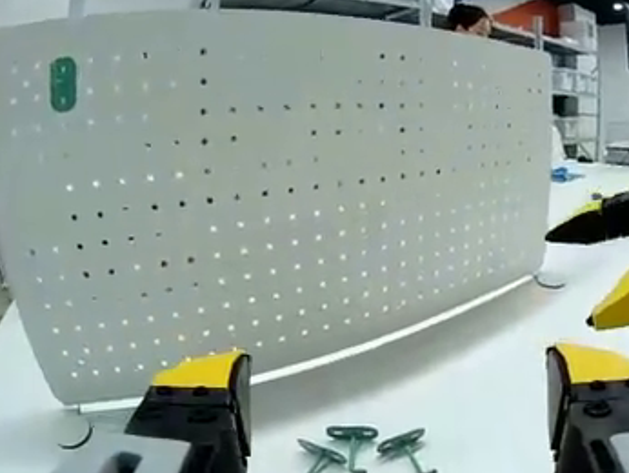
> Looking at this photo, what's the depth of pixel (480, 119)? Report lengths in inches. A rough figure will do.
Approximately 17 in
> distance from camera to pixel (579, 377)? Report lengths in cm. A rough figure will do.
Approximately 8 cm
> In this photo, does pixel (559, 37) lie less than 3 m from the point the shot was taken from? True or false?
False
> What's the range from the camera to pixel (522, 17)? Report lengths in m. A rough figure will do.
Approximately 3.50 m
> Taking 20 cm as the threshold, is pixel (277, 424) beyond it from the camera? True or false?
True
